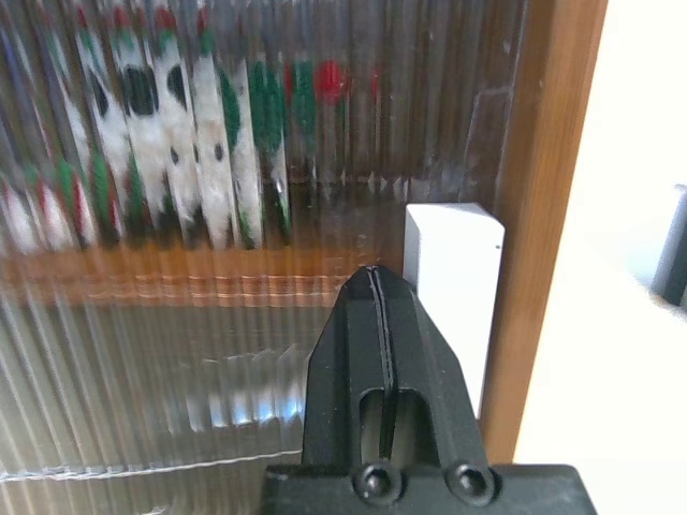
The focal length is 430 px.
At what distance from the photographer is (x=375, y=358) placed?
7.0cm

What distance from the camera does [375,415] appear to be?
0.223ft

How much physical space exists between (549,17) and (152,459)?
0.574 ft

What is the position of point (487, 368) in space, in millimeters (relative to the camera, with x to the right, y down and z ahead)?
(39, 29, 111)

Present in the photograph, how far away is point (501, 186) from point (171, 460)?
0.472ft

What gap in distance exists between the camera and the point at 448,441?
61 mm

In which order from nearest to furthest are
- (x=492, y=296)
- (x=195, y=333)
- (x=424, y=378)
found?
(x=424, y=378) < (x=492, y=296) < (x=195, y=333)

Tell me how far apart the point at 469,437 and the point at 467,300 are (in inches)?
1.47

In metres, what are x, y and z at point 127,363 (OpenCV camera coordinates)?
(-0.066, 0.033, 0.131)

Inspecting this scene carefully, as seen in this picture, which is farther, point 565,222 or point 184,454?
point 184,454

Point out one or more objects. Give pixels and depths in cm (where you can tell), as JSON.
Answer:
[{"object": "white rectangular handle", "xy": [457, 279], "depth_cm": 9.3}, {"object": "white plush toy", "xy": [183, 128]}]

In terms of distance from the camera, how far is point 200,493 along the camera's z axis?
0.532 ft

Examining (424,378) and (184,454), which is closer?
(424,378)

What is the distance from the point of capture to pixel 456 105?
11.1 cm

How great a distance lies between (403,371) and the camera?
0.223ft

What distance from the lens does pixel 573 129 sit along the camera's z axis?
0.083m

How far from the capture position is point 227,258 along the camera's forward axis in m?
0.119

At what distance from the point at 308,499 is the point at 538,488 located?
3.1 cm
